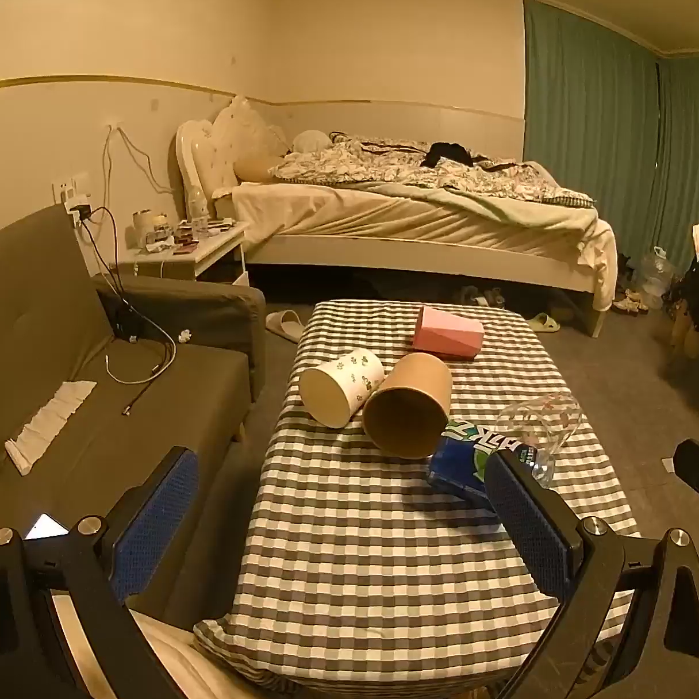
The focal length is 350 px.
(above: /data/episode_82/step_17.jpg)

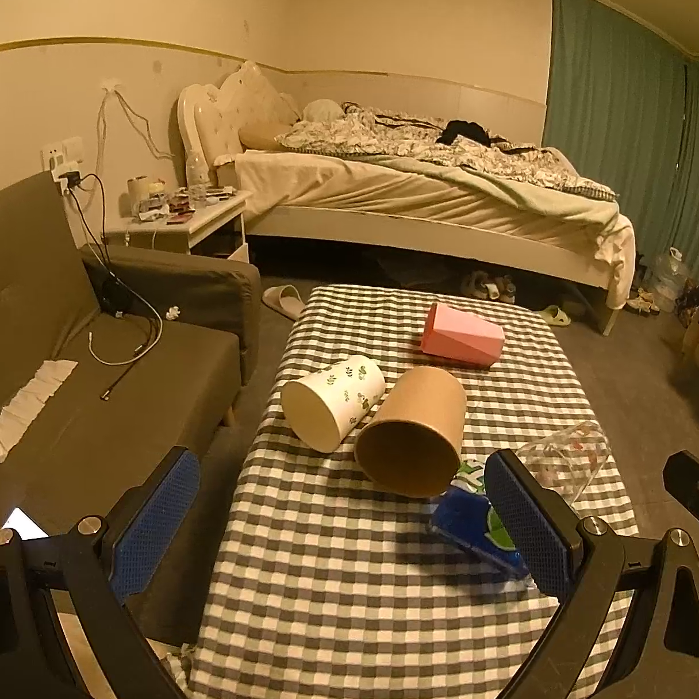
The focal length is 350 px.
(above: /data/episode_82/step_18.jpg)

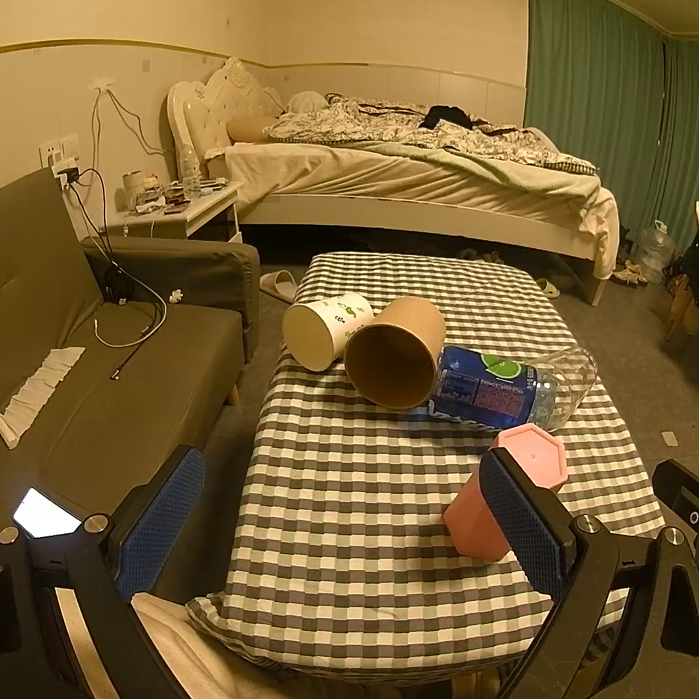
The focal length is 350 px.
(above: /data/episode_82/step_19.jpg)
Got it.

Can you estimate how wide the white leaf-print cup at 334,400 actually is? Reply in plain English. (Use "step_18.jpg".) Around 2.3 inches across.
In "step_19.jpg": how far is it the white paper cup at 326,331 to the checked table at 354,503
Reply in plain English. Just about 6.2 inches.
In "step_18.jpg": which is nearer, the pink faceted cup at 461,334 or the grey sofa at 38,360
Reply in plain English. The pink faceted cup sits closer.
